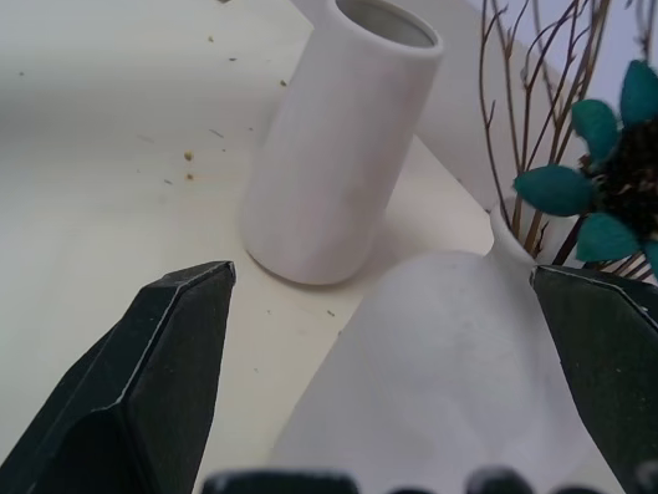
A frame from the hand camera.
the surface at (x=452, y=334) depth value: 13 centimetres.
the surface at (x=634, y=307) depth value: 7 centimetres.
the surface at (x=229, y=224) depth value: 29 centimetres.
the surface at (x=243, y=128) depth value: 36 centimetres.
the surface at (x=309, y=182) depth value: 25 centimetres.
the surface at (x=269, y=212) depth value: 26 centimetres.
